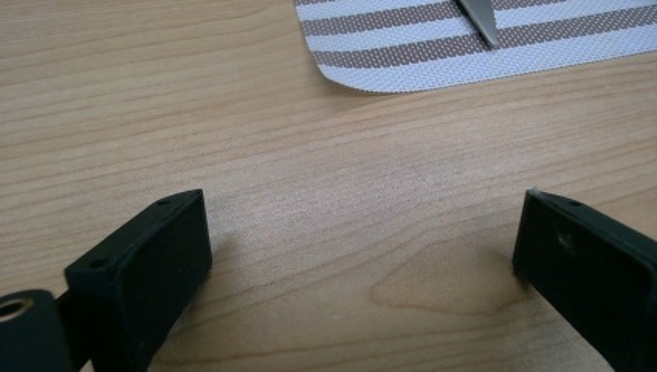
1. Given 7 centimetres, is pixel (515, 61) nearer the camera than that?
Nope
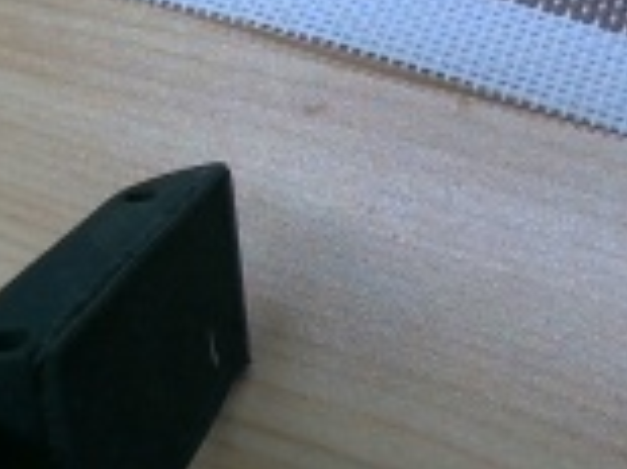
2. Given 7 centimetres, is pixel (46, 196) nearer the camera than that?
Nope
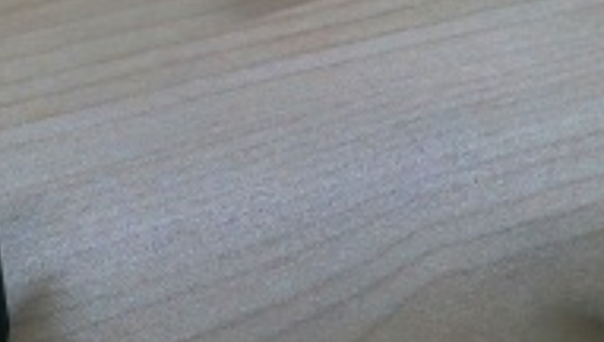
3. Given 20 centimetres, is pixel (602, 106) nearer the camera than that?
Yep
